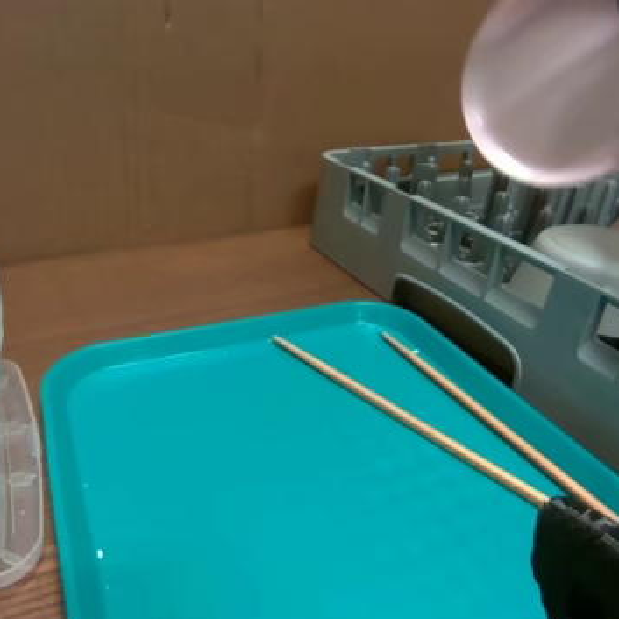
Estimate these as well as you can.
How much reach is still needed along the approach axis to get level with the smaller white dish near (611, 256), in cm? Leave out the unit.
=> 31.8
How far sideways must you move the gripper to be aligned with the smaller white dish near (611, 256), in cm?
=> right 25.1
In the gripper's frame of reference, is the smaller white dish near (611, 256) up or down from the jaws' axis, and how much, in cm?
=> down 6.9
